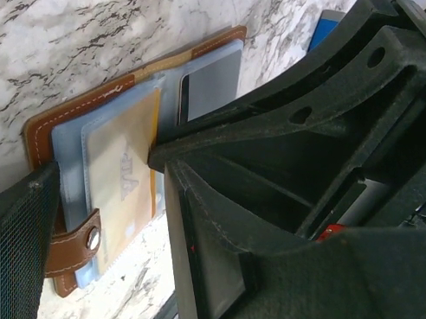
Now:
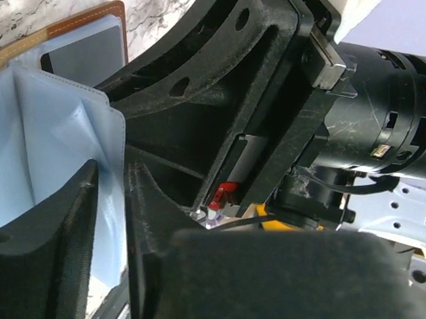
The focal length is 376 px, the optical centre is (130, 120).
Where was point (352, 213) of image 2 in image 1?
hidden
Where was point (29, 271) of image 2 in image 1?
on the gripper
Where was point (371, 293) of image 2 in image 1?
on the gripper
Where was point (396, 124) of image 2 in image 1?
out of view
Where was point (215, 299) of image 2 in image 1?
on the gripper
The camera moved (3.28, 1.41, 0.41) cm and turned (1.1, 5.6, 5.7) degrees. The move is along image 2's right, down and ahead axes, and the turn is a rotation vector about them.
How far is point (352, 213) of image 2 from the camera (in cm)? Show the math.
In image 1: hidden, so can't triangulate
Depth ≈ 36.6 cm
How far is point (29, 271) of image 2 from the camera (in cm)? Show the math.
In image 1: it moves with the camera, so can't triangulate
Depth ≈ 4.6 cm
